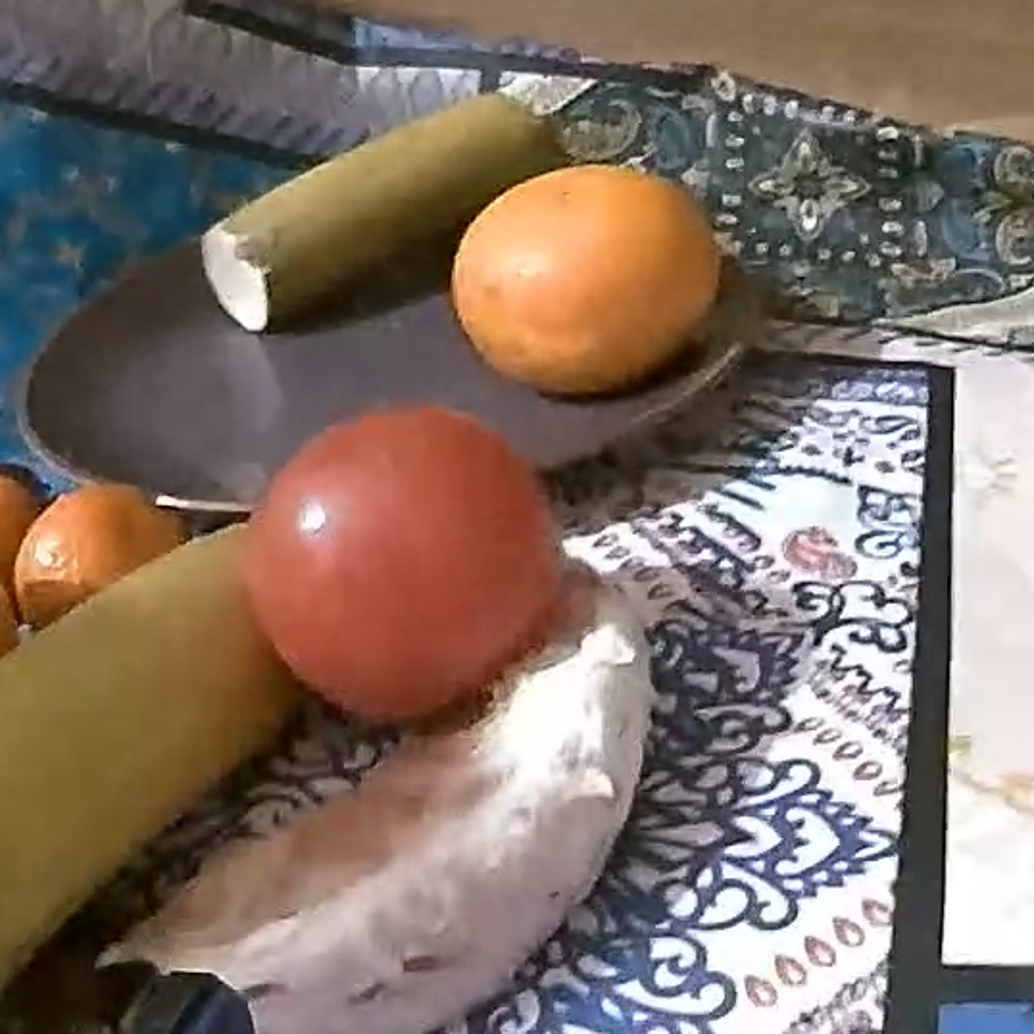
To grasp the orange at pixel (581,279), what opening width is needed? about 62 millimetres
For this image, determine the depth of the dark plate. about 291 millimetres
